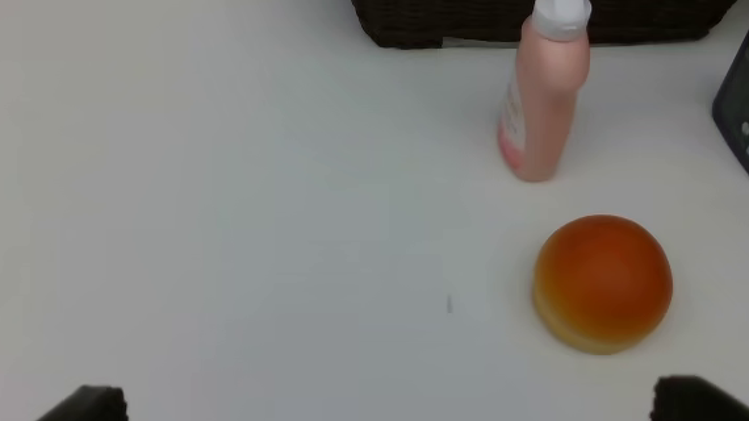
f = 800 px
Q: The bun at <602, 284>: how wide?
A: About 0.067 metres.
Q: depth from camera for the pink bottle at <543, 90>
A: About 0.420 metres.
